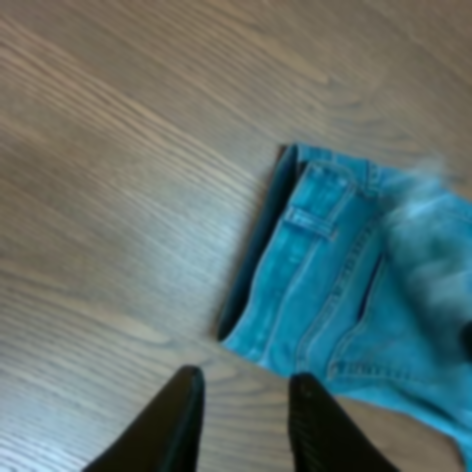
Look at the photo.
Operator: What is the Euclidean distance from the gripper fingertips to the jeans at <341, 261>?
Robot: Approximately 30.3 cm
